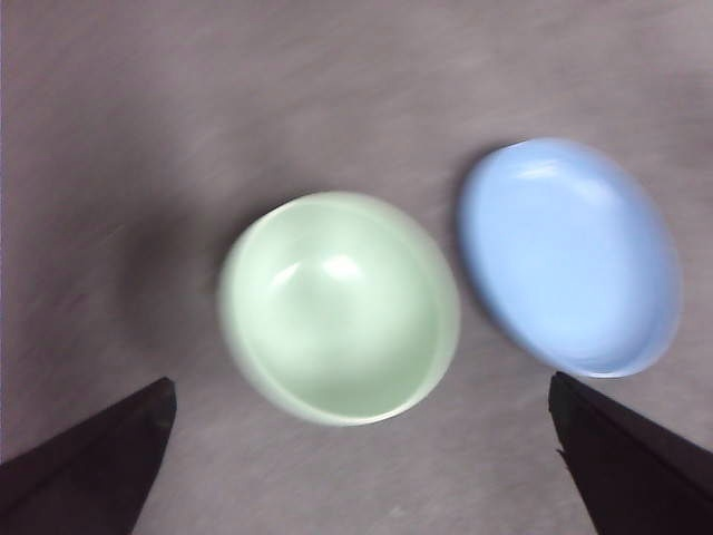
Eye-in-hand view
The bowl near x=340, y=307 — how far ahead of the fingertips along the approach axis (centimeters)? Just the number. 21.0
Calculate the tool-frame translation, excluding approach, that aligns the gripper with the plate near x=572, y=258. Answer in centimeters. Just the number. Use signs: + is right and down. [17.0, 6.8]
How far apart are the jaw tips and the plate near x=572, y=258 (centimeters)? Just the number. 34.3
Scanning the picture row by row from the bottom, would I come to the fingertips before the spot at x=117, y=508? no
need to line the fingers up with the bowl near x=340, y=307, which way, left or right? left
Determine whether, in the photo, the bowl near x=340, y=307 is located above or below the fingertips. above
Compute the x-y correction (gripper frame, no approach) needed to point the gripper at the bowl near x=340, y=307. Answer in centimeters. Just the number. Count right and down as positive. [-1.8, 7.5]
